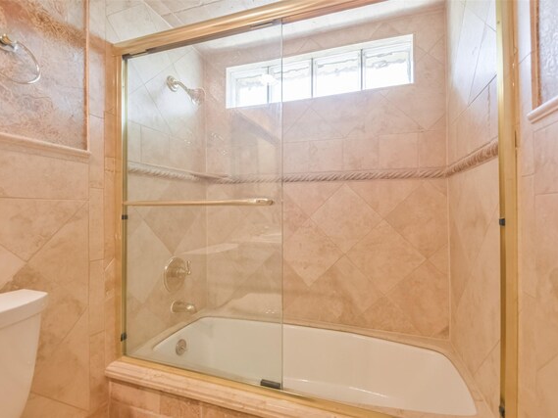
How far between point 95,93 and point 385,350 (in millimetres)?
1883

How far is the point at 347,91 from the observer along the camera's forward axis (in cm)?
162

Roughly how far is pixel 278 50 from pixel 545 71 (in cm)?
90

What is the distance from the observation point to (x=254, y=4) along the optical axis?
1405mm

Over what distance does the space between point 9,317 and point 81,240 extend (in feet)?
1.29

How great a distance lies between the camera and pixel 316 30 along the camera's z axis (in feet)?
5.41

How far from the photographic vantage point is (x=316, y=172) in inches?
64.3

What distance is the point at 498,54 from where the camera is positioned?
0.76 meters

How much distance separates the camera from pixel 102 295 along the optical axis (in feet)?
3.64

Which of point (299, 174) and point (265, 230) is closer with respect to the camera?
point (265, 230)

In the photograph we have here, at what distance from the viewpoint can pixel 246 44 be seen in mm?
1157

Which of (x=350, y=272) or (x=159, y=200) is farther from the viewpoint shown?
(x=350, y=272)

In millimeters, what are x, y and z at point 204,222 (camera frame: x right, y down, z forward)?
(-408, 75, 1379)

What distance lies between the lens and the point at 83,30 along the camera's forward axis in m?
1.05

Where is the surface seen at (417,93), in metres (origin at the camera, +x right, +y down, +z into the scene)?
(0.80, -0.67, 1.46)

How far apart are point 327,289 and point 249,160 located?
3.11 feet

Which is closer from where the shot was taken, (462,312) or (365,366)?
(462,312)

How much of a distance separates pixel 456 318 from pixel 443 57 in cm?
142

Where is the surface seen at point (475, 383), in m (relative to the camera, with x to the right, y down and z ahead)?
(0.75, 0.67, 0.97)

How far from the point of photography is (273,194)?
117 centimetres

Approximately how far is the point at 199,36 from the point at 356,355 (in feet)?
5.90
